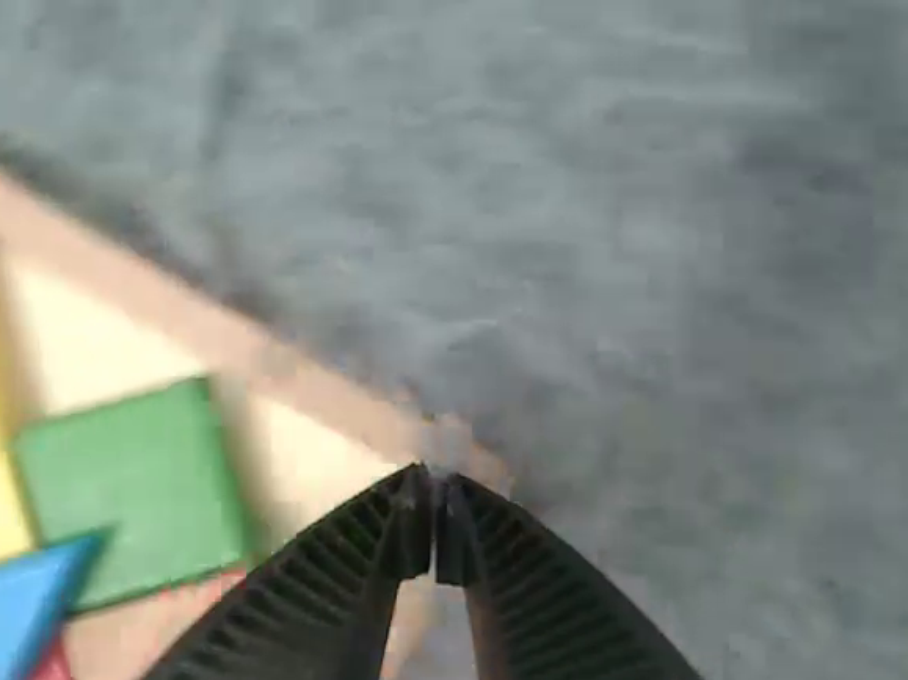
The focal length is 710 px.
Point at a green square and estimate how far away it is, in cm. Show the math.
Pixel: (135, 486)
Endpoints: (35, 525), (233, 467)
Size in pixels = sqrt((233 - 35)**2 + (525 - 467)**2) = 206 px
True size ~ 3.9 cm
Depth = focal length * true size / size in pixels = 710 * 3.9 / 206 = 13.4 cm
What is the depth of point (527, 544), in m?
0.109
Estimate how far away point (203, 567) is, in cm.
13.4
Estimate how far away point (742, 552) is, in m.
0.149
